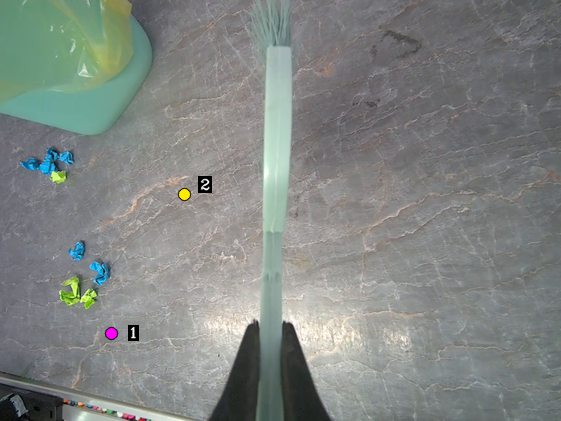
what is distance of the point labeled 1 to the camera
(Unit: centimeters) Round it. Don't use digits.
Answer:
thirty-five centimetres
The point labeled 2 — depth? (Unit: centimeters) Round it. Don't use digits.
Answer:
thirty-two centimetres
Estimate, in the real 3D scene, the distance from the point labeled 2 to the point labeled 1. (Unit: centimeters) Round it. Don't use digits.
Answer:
twenty-three centimetres
